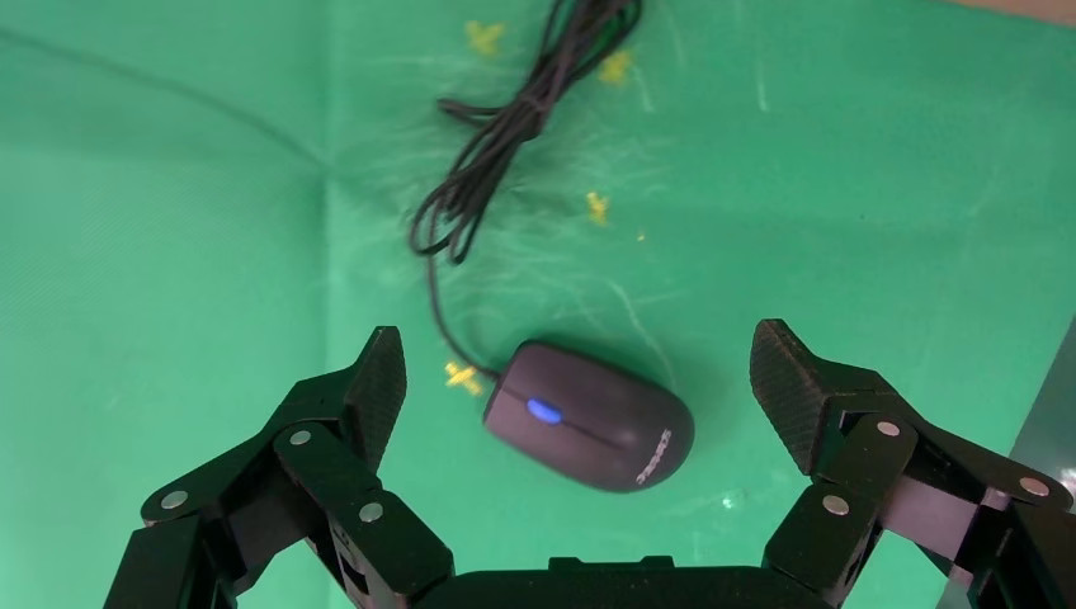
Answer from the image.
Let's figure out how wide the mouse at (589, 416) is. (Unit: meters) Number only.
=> 0.061
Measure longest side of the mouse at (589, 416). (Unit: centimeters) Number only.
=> 10.3
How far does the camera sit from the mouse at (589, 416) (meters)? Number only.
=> 0.265
